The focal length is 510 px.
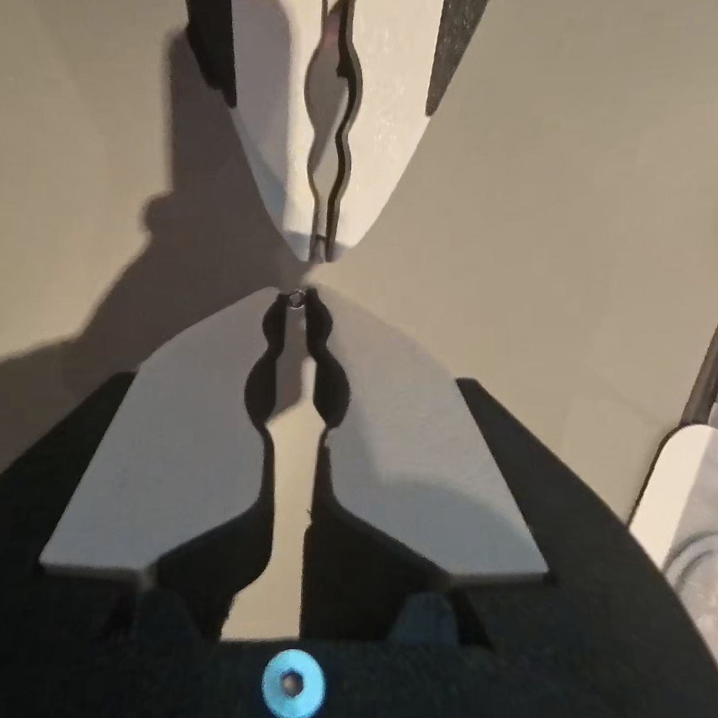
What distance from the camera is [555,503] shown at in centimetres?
7.8

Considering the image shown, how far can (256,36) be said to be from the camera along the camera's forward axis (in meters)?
0.143

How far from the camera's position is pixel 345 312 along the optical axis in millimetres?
115

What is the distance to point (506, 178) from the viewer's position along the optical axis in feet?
1.099

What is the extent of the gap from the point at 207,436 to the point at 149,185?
0.790 feet

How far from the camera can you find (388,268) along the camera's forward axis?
322 millimetres

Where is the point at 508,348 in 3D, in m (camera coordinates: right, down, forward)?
(0.096, -0.009, 0.357)

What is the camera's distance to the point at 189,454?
77 millimetres

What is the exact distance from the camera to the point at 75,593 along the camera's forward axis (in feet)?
0.191

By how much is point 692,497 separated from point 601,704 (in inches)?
16.76

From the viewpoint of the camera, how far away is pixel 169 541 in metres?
0.065

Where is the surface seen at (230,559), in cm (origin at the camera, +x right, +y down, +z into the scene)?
(-1.8, 2.7, 6.9)

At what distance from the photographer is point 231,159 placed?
283 mm

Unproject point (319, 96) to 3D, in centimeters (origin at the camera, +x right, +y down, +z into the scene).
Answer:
(-2.5, -15.4, 29.2)
